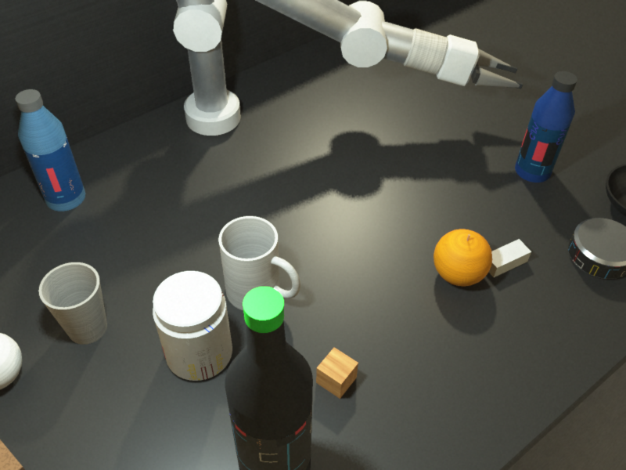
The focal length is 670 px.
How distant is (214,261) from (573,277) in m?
0.481

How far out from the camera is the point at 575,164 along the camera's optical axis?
41.02 inches

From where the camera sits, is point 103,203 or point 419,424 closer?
point 419,424

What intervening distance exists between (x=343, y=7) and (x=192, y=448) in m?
0.629

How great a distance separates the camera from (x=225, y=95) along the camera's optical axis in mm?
1057

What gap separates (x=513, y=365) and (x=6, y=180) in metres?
0.760

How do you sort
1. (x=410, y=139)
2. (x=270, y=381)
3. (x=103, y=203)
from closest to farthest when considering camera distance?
1. (x=270, y=381)
2. (x=103, y=203)
3. (x=410, y=139)

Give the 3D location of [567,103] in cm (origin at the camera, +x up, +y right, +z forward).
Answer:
(17.8, 34.7, 91.6)

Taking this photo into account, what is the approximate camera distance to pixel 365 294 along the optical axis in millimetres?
873

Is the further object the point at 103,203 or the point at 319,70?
the point at 319,70

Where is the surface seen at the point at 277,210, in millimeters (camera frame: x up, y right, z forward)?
(35, -51, 969)

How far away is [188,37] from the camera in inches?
37.19

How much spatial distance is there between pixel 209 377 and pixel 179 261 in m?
0.188

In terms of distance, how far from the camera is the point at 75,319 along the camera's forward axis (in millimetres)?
766

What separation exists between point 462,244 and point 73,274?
0.475 meters

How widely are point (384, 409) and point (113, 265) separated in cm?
40.4

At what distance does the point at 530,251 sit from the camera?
89.7 cm

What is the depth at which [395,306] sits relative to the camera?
2.825ft

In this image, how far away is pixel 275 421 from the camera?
558 mm

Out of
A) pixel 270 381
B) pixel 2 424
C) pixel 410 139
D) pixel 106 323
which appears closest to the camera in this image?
pixel 270 381

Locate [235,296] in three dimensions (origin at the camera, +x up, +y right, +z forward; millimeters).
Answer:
(-76, -97, 838)

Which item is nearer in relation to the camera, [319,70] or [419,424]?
[419,424]

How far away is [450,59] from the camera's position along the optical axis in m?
0.991
